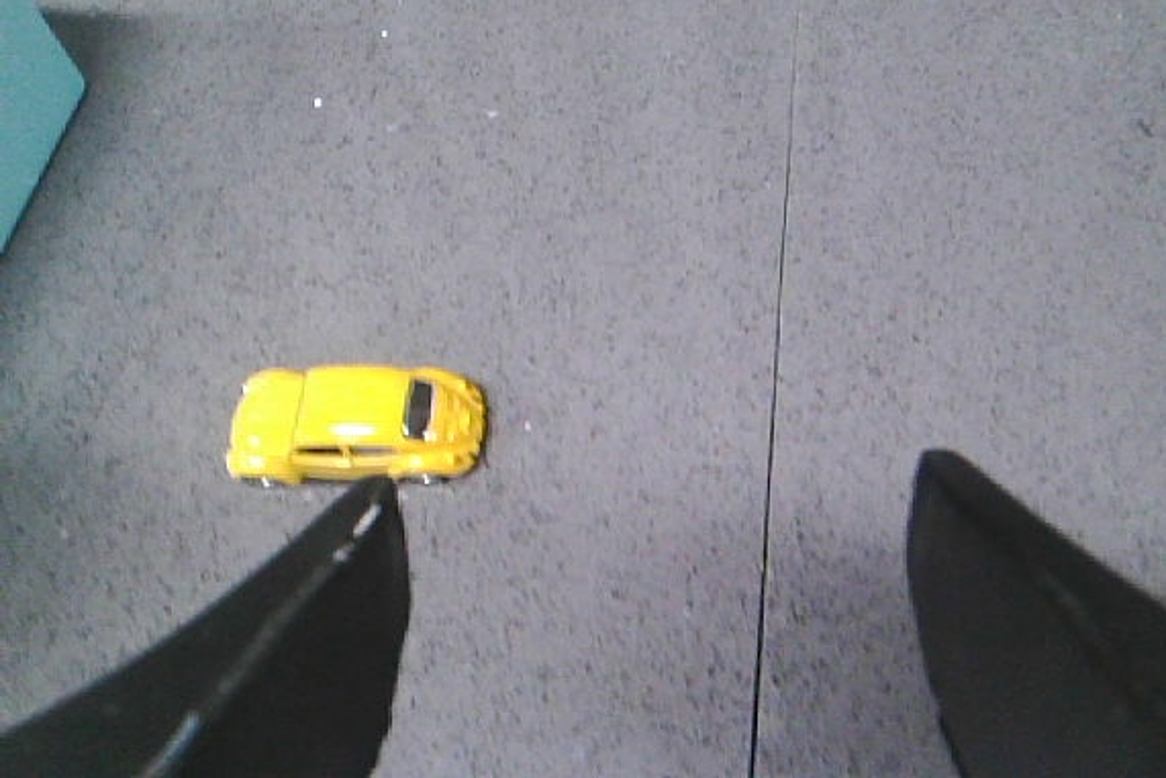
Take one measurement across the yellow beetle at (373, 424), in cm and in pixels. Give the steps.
Physical span ≈ 10.4 cm
Edges: (231, 424), (487, 424)
Span in pixels = 487 − 231 = 256 px
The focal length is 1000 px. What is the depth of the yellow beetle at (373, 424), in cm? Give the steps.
Depth = focal length × physical span / span in pixels = 1000 × 10.4 / 256 = 40.6 cm
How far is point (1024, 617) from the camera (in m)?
0.084
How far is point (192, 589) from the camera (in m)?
0.410
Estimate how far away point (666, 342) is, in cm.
44.9
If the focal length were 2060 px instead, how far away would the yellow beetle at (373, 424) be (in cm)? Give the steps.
Depth = focal length × physical span / span in pixels = 2060 × 10.4 / 256 = 83.7 cm
